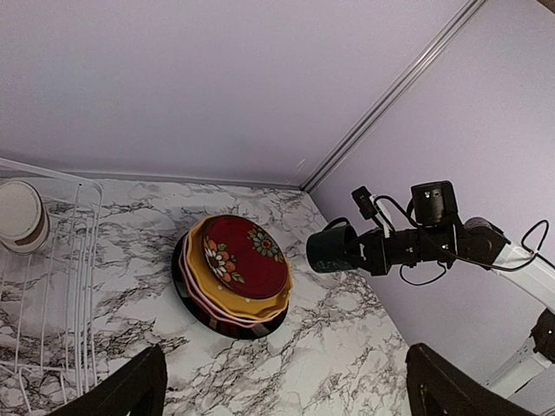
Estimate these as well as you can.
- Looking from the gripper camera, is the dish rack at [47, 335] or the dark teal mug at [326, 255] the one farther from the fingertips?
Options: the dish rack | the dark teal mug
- the dark teal mug
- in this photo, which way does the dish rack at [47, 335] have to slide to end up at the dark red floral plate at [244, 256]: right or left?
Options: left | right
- right
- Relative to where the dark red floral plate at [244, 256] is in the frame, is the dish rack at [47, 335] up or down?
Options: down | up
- down
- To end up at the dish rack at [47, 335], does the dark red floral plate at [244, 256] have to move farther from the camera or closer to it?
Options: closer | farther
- closer
